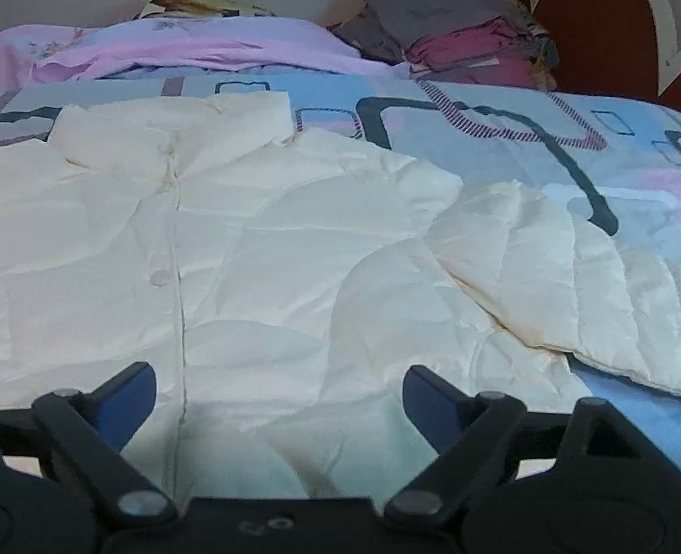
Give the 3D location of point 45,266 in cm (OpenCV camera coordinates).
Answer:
(-18.9, -0.5, 25.9)

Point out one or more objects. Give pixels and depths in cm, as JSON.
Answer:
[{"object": "bed", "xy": [668, 184], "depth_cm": 50.4}, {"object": "bundled blanket", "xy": [181, 47], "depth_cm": 63.5}]

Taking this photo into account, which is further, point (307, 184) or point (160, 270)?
point (307, 184)

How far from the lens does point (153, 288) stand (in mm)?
266

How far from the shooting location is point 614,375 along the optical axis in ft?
0.907

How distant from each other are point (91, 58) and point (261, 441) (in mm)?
662

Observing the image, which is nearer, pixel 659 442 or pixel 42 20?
pixel 659 442

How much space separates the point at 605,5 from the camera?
1.090 m

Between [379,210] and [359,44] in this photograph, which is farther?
[359,44]

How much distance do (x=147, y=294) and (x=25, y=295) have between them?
81 millimetres

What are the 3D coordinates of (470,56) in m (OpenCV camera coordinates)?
(0.396, -0.634, 1.224)

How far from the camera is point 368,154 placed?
388mm

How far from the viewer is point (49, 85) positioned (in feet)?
1.575

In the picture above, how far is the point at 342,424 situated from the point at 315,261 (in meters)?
0.122

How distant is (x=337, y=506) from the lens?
62mm

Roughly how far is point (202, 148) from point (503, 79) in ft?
3.807

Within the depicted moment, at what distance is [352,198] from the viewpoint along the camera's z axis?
1.140 feet

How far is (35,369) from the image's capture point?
8.24 inches
